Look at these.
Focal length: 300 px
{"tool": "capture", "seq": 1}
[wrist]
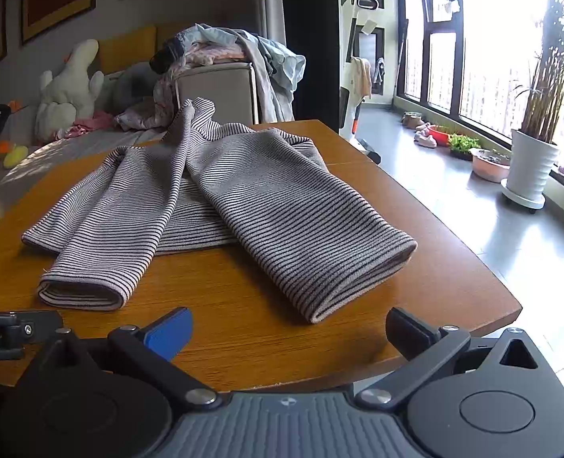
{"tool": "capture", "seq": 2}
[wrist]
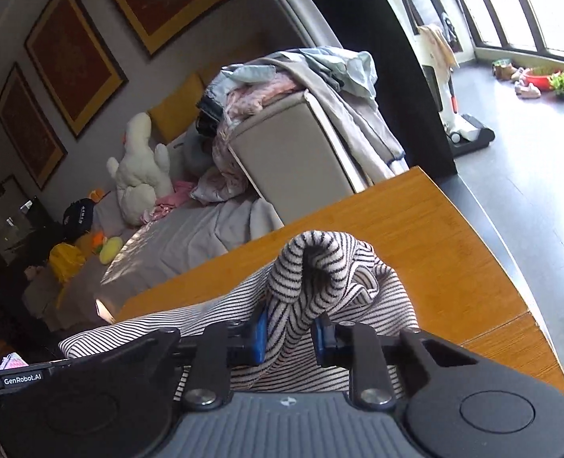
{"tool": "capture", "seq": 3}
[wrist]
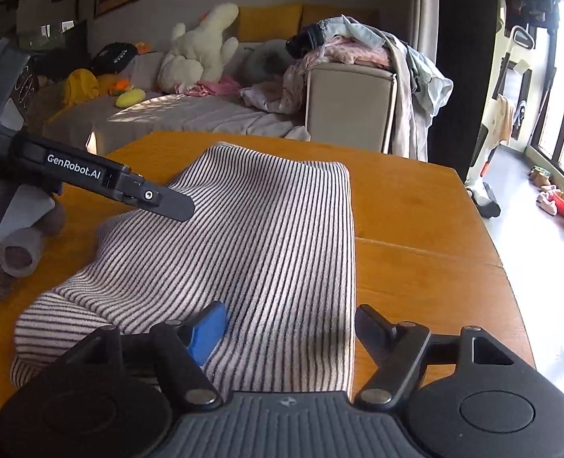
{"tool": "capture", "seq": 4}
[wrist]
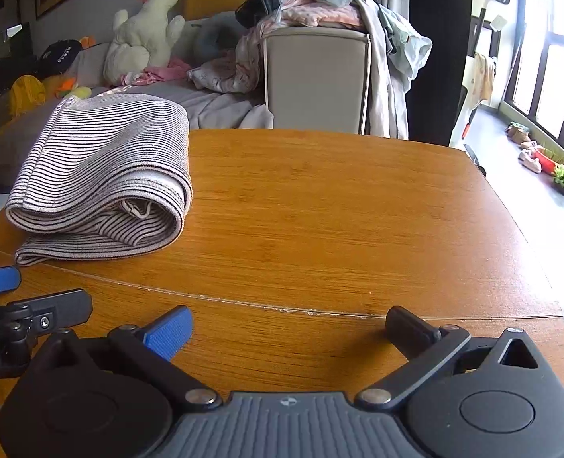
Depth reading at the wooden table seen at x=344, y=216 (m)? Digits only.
0.227
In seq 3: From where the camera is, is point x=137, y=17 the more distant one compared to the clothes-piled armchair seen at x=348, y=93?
Yes.
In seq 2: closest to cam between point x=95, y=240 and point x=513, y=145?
point x=513, y=145
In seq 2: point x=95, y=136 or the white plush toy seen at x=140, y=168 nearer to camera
white plush toy seen at x=140, y=168
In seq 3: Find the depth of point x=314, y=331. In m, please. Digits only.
0.153
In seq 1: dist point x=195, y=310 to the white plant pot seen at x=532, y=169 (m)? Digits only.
1.770
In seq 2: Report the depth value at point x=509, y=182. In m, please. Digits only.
0.969
